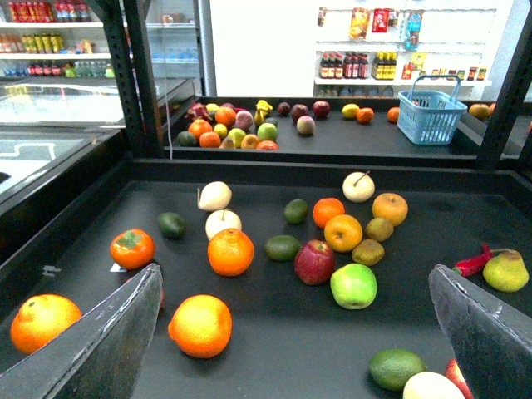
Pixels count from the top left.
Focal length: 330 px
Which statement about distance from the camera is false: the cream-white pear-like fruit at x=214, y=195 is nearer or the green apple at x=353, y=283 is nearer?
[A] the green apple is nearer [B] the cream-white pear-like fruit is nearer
[B] the cream-white pear-like fruit is nearer
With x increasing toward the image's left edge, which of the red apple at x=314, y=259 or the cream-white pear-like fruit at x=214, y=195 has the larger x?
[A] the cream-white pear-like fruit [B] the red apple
[A] the cream-white pear-like fruit
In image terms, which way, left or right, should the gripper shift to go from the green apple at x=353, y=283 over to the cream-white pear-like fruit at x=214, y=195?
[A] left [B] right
[A] left
